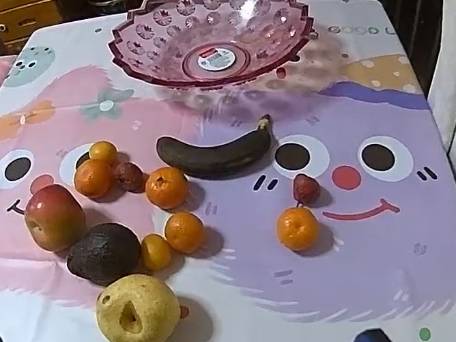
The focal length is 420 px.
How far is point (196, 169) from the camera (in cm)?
45.5
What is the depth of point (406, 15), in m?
0.765
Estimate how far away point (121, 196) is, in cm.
47.7
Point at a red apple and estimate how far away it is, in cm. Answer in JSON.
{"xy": [52, 213], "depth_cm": 41.1}
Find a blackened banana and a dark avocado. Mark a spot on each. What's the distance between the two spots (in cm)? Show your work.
Blackened banana: at (219, 161), depth ~ 44.4 cm
Dark avocado: at (109, 250), depth ~ 38.0 cm
Offset in the image plane ~ 14.0 cm
Depth offset = 44.4 - 38.0 = 6.4 cm
Total distance = sqrt(offset in the image plane**2 + depth offset**2) = sqrt(14.0**2 + 6.4**2) = 15.4 cm
